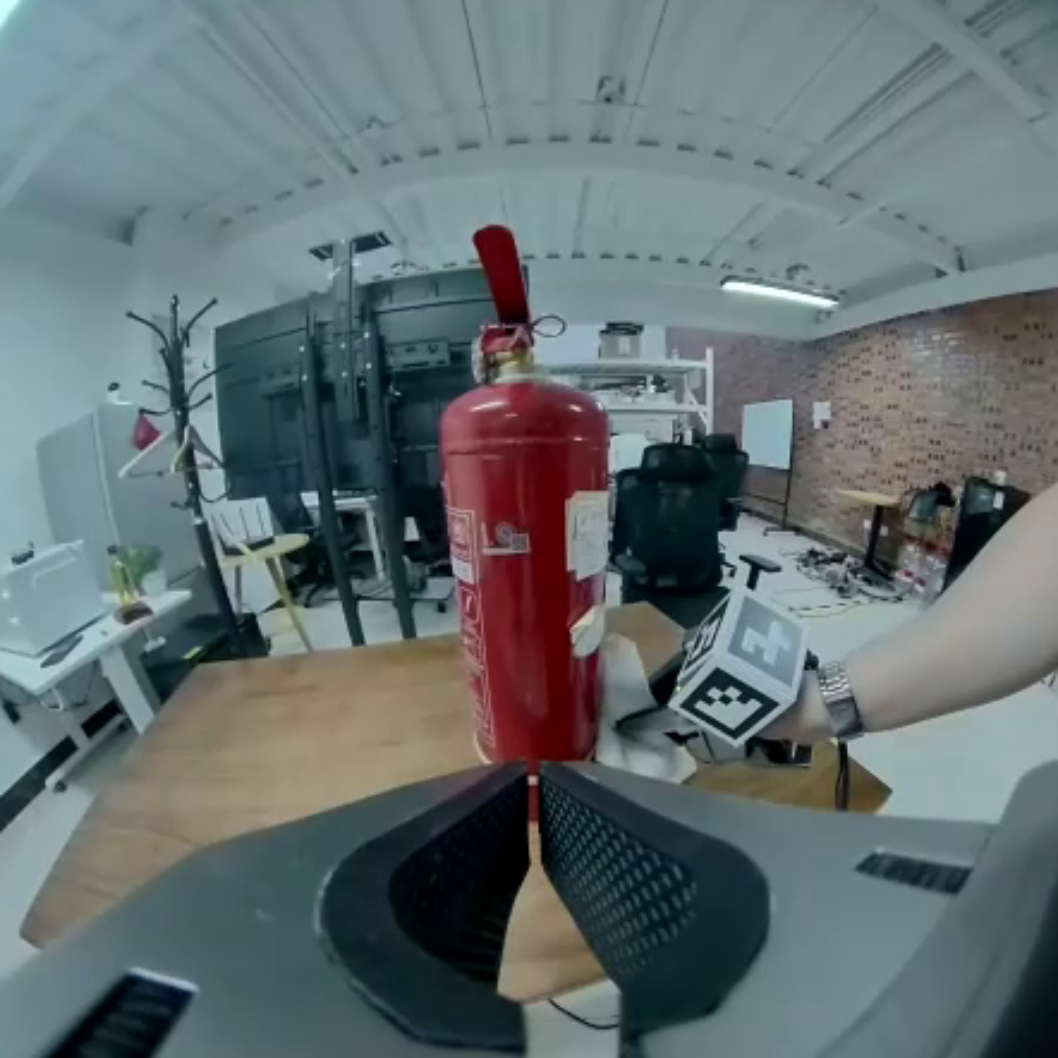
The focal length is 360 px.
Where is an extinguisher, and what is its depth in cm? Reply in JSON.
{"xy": [523, 568], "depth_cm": 23.8}
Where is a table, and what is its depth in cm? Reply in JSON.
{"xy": [257, 738], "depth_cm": 42.5}
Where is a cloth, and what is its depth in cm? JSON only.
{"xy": [628, 702], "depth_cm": 33.9}
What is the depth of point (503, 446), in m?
0.213
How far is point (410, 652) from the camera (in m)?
0.649
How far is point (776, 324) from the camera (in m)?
3.041
